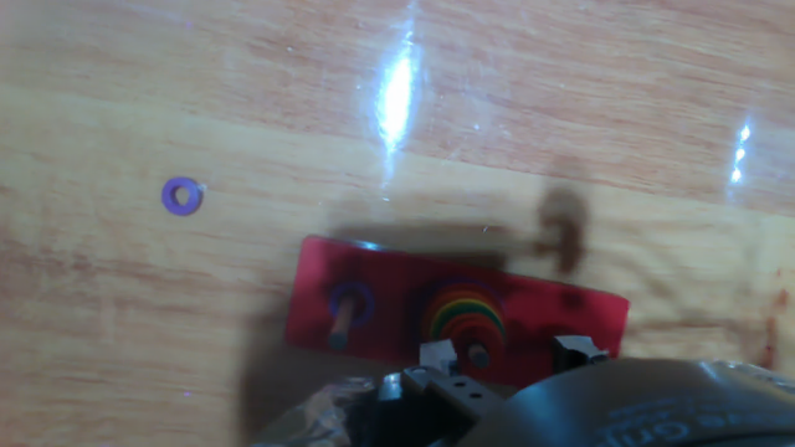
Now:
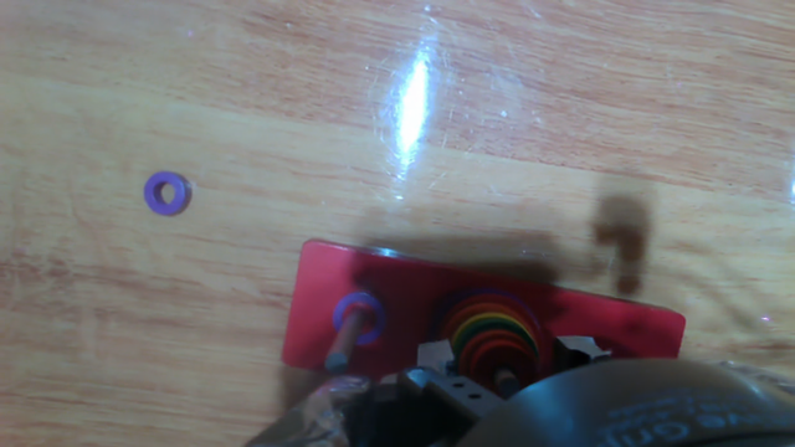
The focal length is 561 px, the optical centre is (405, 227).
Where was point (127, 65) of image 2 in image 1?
[145, 82]
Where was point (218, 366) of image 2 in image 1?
[226, 348]
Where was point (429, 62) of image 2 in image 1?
[412, 82]
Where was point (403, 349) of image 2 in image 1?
[391, 332]
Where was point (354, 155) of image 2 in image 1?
[347, 162]
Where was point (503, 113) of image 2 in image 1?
[476, 126]
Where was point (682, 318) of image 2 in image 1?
[626, 302]
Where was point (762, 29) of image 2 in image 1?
[695, 55]
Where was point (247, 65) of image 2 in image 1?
[253, 83]
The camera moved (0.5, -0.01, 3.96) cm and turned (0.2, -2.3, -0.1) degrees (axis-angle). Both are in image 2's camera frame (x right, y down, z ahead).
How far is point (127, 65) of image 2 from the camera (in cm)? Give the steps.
Same point in image 1: (145, 82)
Lens distortion: small
With the camera's turn undone = (145, 82) rotated by (-0.2, 2.3, 0.1) degrees = (172, 86)
Disparity in x = 172 − 127 = 45 px
Pixels from centre = 172 − 405 = -233 px
Depth = (focal length × move right − pixels from centre × move ahead) / disparity = (561 × 0.5 − (-233) × 3.96) / 45 = (280.5 − (-922.68)) / 45 = 1203.18 / 45 = 26.7 cm
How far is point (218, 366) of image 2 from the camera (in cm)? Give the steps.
Same point in image 1: (226, 348)
Lens distortion: small
With the camera's turn undone = (226, 348) rotated by (-0.2, 2.3, 0.1) degrees = (250, 348)
Disparity in x = 250 − 218 = 32 px
Pixels from centre = 250 − 405 = -155 px
Depth = (focal length × move right − pixels from centre × move ahead) / disparity = (561 × 0.5 − (-155) × 3.96) / 32 = (280.5 − (-613.8)) / 32 = 894.3 / 32 = 27.9 cm
